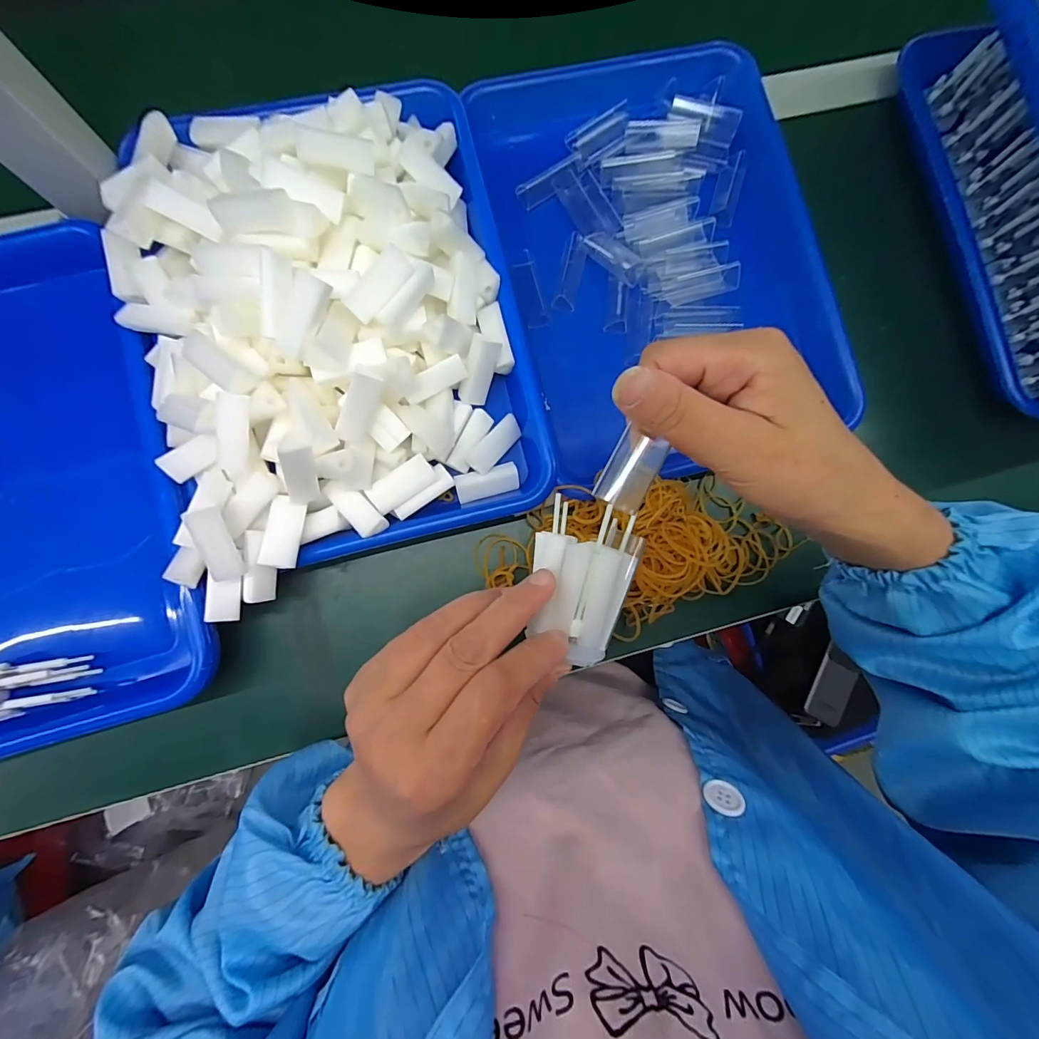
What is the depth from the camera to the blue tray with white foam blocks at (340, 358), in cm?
29.7
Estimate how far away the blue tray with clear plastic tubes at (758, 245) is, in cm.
35.1
